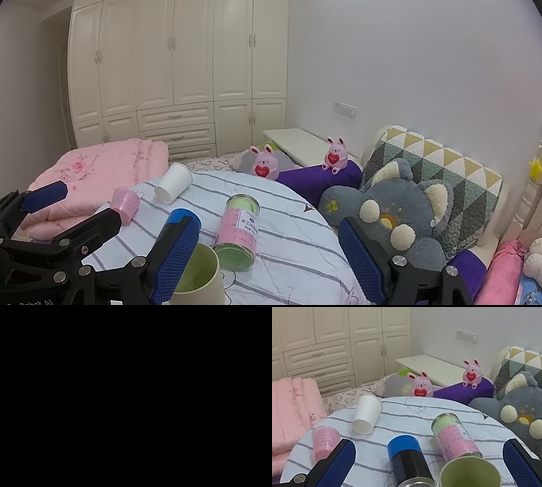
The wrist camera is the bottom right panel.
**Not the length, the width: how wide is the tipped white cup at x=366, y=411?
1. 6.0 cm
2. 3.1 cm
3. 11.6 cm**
1.

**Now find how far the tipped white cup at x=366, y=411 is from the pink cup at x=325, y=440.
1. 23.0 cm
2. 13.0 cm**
2.

